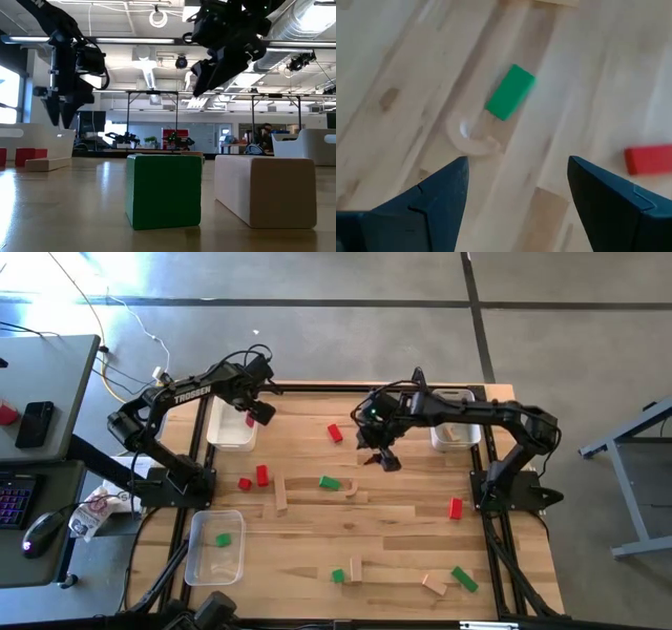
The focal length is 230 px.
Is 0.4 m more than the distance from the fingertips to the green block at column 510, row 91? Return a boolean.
True

